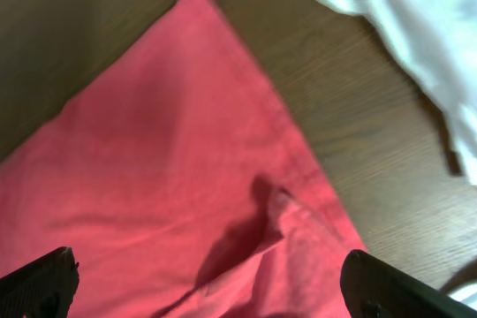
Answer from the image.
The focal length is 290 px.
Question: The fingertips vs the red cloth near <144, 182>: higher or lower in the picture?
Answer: lower

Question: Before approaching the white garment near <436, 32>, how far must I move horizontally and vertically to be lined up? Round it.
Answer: 0.15 m to the right / 0.07 m up

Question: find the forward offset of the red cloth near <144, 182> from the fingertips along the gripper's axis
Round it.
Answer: 0.17 m

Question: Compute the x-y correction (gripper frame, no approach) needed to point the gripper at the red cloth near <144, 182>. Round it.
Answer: 0.06 m to the left / 0.06 m down

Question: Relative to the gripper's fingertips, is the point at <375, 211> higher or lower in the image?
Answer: higher

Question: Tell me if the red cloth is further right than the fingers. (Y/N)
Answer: N

